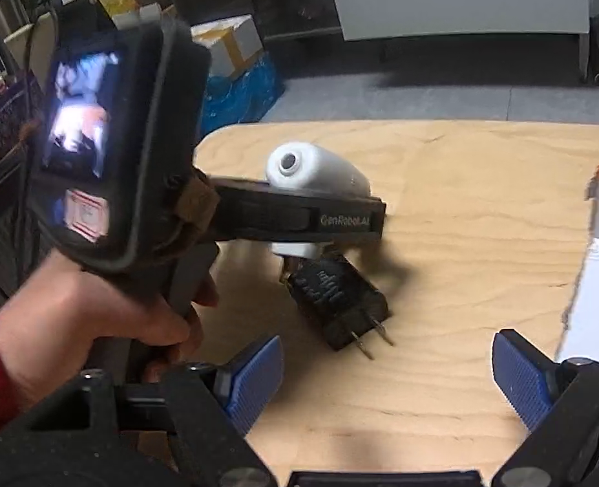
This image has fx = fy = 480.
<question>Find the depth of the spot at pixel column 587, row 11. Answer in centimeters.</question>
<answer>It's roughly 82.5 centimeters from the lens.</answer>
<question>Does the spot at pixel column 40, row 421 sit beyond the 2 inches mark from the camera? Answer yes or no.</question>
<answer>Yes.</answer>
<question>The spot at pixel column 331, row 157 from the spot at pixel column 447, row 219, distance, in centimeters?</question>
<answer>It's about 8.0 centimeters.</answer>
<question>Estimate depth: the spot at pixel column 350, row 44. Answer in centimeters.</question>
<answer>The depth is 165.9 centimeters.</answer>
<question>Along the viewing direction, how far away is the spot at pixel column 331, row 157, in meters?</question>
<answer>Somewhere near 0.258 meters.</answer>
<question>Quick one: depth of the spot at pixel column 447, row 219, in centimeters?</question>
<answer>The depth is 27.7 centimeters.</answer>
